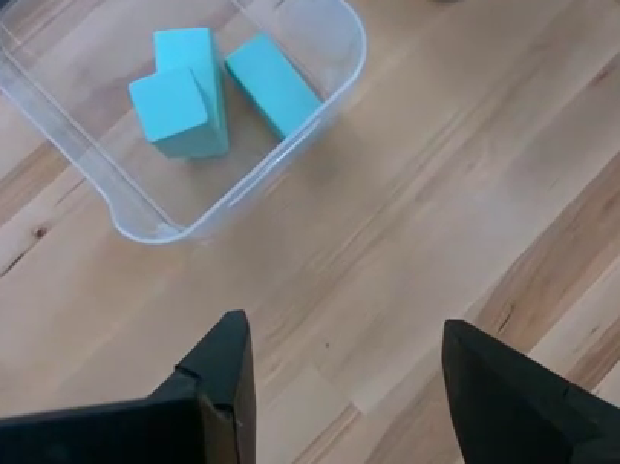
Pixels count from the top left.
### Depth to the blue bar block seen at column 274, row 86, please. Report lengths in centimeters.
26.7 cm

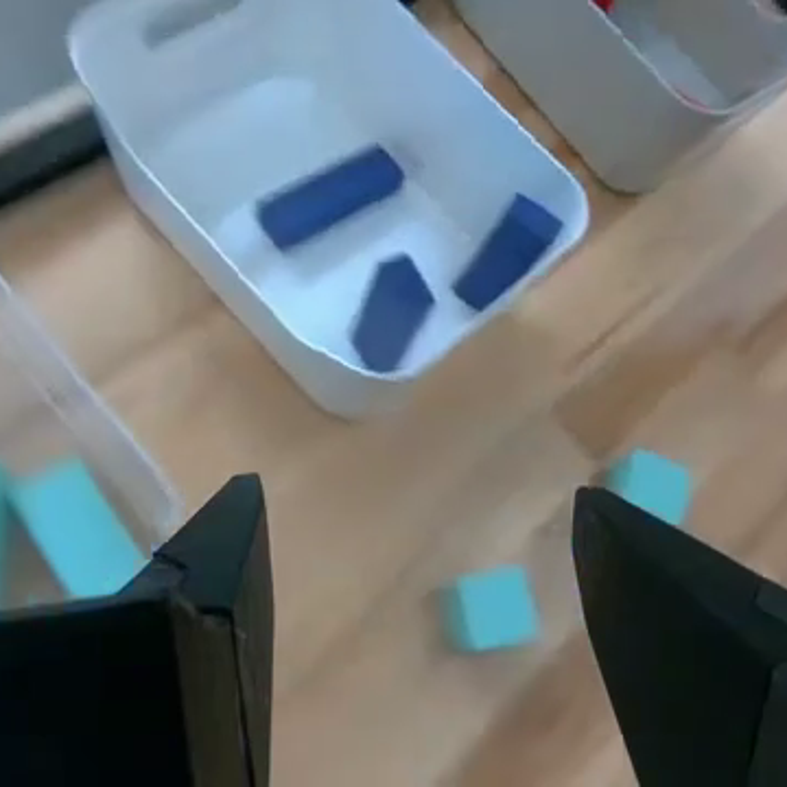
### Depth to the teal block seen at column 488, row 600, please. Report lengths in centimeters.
29.2 cm

